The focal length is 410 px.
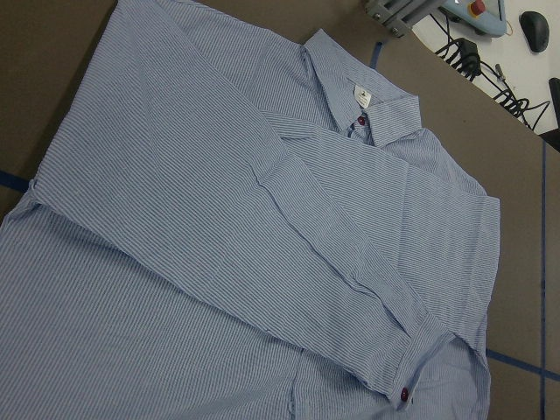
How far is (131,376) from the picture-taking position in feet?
1.01

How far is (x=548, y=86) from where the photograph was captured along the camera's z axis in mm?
1027

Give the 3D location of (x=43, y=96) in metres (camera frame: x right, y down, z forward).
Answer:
(-0.186, -0.091, 0.319)

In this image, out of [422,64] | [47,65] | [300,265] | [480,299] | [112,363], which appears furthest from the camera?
[422,64]

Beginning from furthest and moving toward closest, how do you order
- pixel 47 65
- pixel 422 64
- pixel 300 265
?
pixel 422 64
pixel 300 265
pixel 47 65

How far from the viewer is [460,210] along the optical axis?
1.823 ft

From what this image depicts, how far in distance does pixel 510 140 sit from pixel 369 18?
1.068 ft

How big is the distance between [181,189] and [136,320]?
11.3 cm

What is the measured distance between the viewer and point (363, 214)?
46.3 cm

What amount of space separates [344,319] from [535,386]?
36.5 centimetres

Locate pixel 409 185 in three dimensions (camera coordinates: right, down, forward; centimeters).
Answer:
(16.3, -3.4, 51.4)

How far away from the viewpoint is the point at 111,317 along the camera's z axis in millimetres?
308

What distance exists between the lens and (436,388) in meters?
0.47

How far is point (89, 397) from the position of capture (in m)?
0.29

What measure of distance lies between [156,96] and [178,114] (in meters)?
0.02

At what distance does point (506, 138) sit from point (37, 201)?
0.68m

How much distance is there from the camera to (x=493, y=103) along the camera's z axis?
2.205 ft

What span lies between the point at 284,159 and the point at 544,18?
99.3cm

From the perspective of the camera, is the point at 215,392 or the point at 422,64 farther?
the point at 422,64

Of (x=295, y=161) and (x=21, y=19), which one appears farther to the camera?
(x=295, y=161)

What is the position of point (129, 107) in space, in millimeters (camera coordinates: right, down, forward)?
(-129, -90, 347)

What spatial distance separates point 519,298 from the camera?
59.6cm

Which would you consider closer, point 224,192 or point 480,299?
point 224,192
